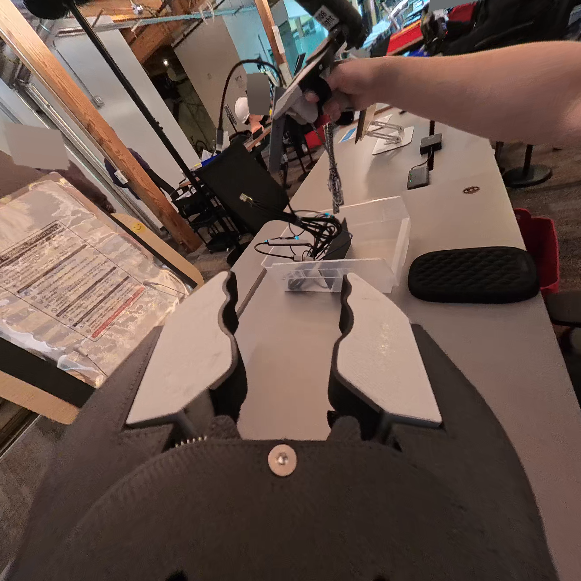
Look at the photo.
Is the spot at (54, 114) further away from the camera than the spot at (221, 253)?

Yes.

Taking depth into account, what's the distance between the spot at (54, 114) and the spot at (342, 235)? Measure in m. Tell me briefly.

Roughly 4.99 m in a straight line.

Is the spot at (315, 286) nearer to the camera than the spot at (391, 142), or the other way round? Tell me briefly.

The spot at (315, 286) is the nearer one.

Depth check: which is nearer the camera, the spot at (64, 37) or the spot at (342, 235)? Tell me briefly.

That would be the spot at (342, 235).

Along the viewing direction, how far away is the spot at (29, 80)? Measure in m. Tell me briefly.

Roughly 3.16 m.

